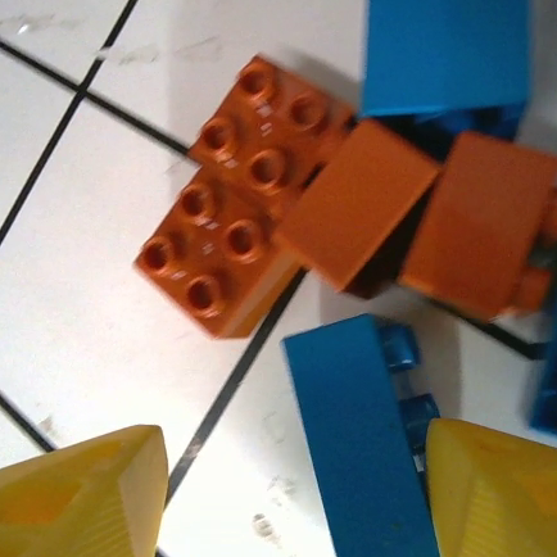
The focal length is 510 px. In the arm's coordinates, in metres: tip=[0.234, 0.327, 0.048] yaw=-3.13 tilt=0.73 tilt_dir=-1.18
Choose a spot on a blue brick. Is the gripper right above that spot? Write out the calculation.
Blue brick: pixel (366, 443)
Where the gripper would land: (300, 445)
Offset right in the picture ~ 0.013 m
Offset up in the picture ~ 0.001 m
Picture right, in the arm's axes = (cos(yaw), sin(yaw)) = (cos(-3.13), sin(-3.13)) = (-1.000, -0.012)
Picture up, in the arm's axes = (-sin(yaw), cos(yaw)) = (0.012, -1.000)
Move = offset right * picture right + offset up * picture up = 0.013 * (-1.000, -0.012) + 0.001 * (0.012, -1.000) = (-0.013, -0.001) m
Goal = tip + move = (0.234, 0.327) + (-0.013, -0.001) = (0.221, 0.326) m
Length of the move = sqrt((-0.013)**2 + (-0.001)**2) = 0.013 m
Lined up (within 0.02 m)? 0.013 < 0.02, so yes
